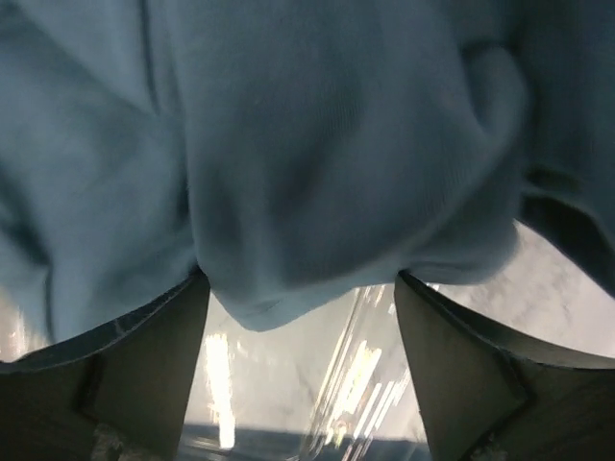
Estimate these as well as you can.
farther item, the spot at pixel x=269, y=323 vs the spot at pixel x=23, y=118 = spot at pixel x=269, y=323
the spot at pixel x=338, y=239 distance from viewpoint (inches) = 5.2
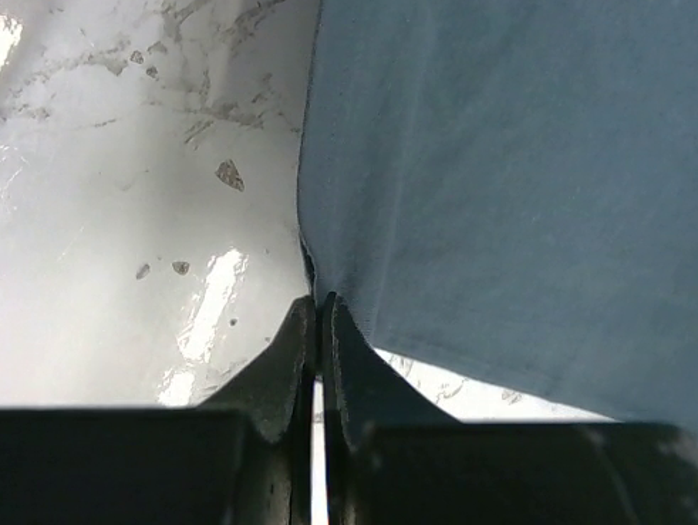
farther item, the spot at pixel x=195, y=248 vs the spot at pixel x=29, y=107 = spot at pixel x=195, y=248
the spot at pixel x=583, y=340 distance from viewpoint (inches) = 10.5
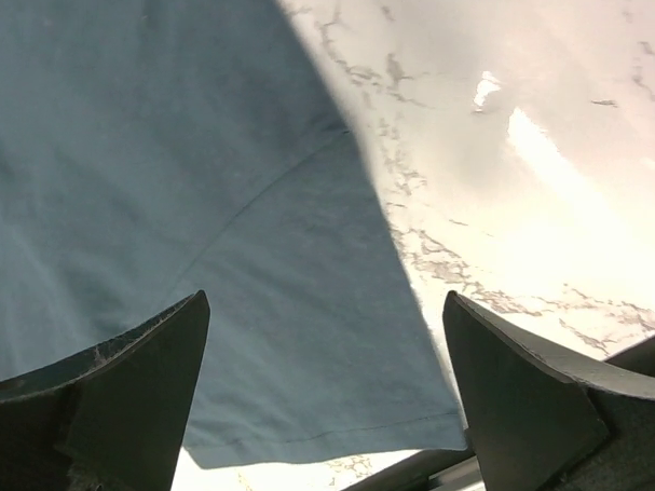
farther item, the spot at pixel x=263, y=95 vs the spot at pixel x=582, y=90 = spot at pixel x=263, y=95
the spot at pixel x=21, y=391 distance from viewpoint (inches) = 2.8
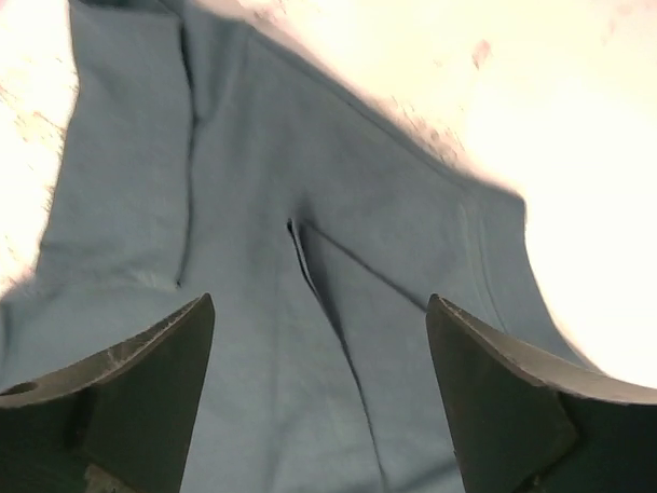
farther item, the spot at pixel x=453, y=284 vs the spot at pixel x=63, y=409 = spot at pixel x=453, y=284
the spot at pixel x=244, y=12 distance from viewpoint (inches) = 8.8
